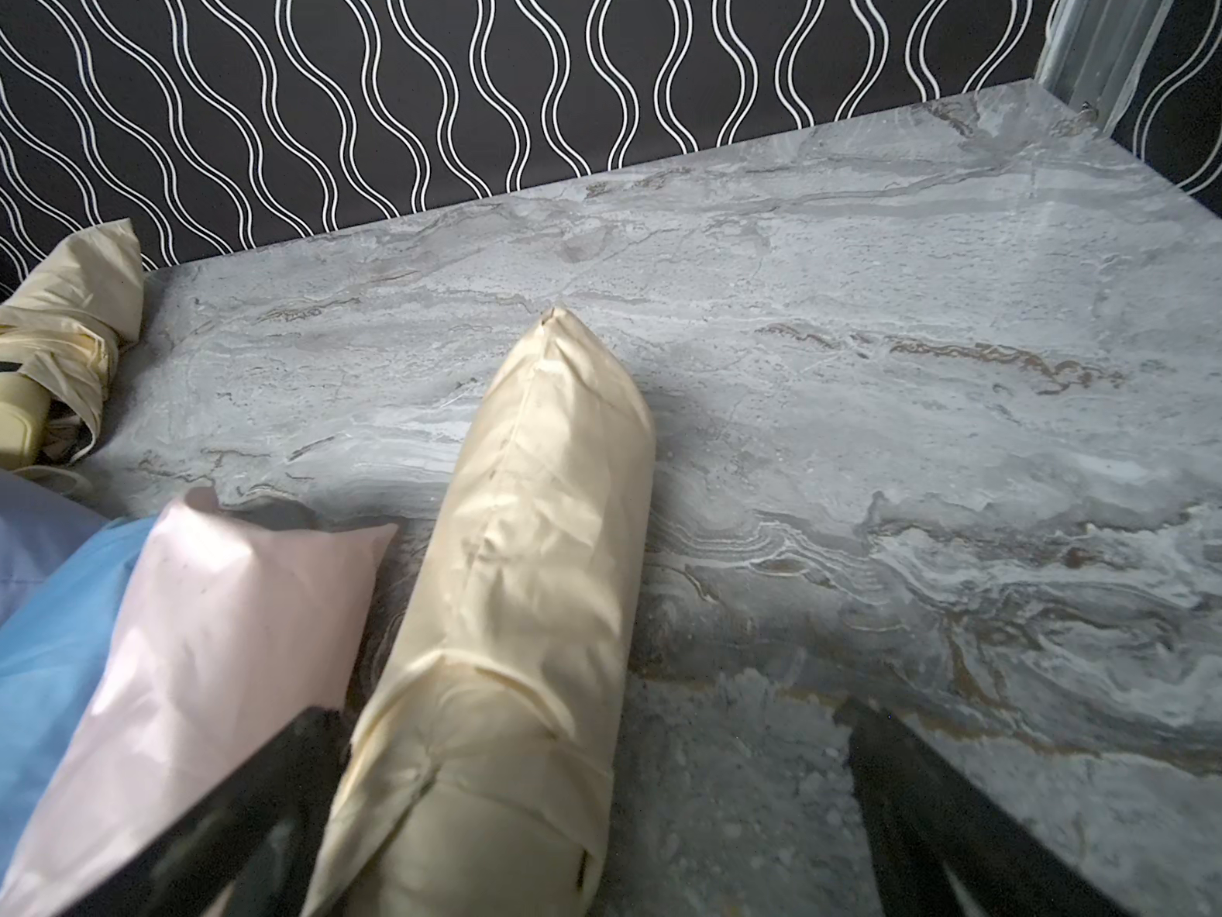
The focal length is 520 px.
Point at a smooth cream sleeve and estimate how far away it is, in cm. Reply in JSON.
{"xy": [467, 825], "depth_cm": 9.4}
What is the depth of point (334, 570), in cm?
16.5
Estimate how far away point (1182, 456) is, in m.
0.163
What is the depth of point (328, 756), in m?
0.085
